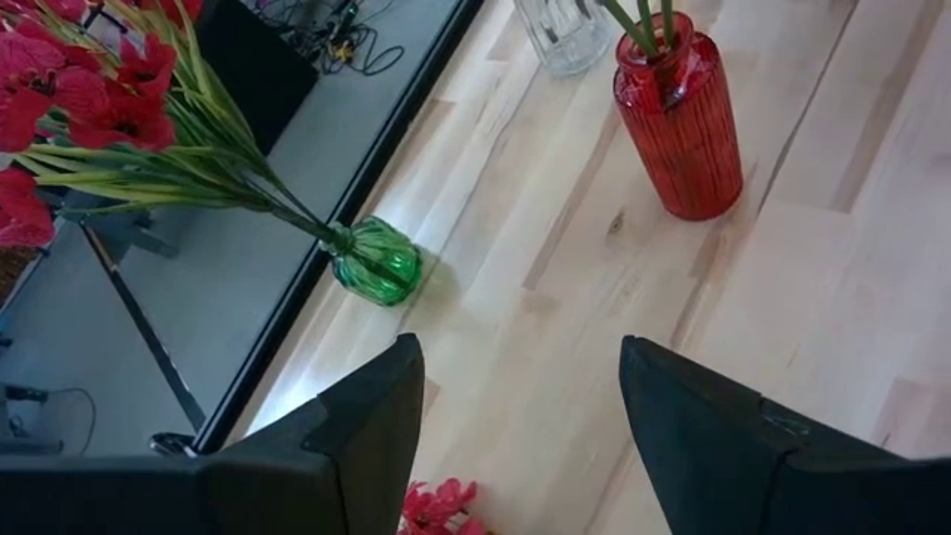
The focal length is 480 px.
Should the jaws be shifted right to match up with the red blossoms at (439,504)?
No
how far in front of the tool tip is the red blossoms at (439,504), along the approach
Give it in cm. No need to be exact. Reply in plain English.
The along-axis distance from the fingertips to the red blossoms at (439,504) works out to 14 centimetres.
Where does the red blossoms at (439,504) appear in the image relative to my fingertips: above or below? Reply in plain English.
The red blossoms at (439,504) appears below the fingertips in the image.
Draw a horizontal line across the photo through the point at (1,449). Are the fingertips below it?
No.
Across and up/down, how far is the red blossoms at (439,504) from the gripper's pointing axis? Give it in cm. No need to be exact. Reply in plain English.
Aligning the claw with the red blossoms at (439,504) in the gripper's frame takes 4 centimetres left and 19 centimetres down.
